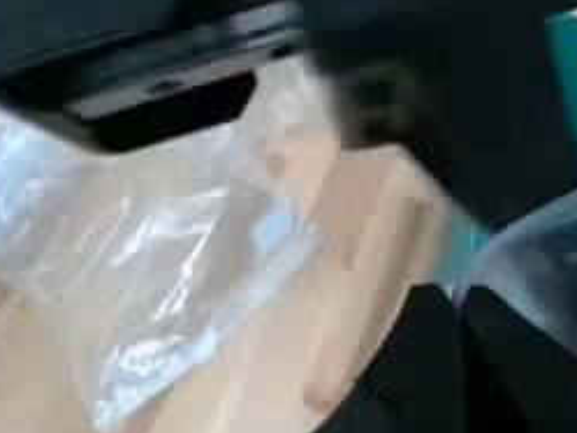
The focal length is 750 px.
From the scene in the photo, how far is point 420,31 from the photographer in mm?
115

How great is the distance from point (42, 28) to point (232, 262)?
36.1cm

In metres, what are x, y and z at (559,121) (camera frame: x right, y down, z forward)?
(0.044, -0.015, 0.118)

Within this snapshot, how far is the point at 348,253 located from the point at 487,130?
0.423 metres

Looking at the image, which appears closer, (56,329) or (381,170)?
(56,329)

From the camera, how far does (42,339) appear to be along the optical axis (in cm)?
45.3

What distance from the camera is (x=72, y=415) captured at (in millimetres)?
441

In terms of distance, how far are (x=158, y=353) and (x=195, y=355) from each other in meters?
0.024

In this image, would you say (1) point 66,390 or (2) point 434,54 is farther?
(1) point 66,390

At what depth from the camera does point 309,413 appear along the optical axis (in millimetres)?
485

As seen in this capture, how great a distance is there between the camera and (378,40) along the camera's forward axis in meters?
0.116

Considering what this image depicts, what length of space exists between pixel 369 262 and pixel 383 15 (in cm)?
43.8

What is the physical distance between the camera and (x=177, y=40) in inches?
4.85

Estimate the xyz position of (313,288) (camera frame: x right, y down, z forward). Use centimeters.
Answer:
(1.9, 4.9, 52.3)

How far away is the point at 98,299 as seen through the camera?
0.425m

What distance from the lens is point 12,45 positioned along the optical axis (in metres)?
0.114

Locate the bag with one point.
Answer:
[506,262]

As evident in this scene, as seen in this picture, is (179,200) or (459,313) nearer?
(459,313)
